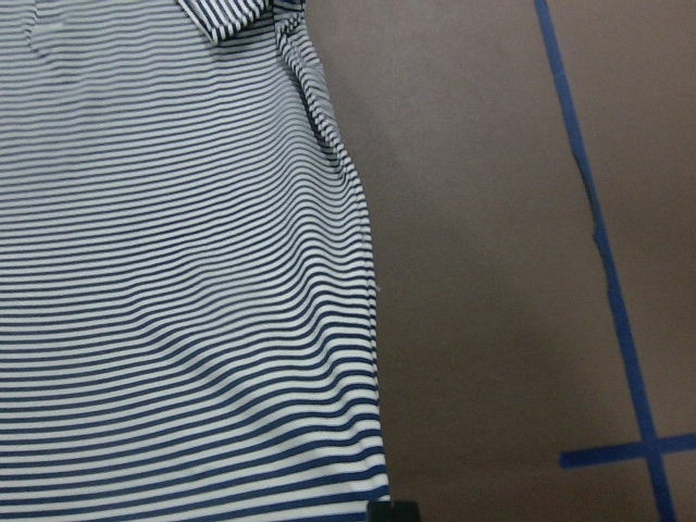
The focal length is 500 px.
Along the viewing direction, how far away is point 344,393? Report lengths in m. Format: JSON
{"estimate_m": 0.286}
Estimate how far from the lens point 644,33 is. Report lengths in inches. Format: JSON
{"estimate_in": 14.8}
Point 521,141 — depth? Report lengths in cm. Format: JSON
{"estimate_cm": 35.9}
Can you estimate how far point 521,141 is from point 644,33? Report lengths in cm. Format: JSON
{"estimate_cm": 13.1}
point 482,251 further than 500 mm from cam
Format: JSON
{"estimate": false}
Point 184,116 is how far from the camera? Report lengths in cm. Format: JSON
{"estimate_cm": 37.4}
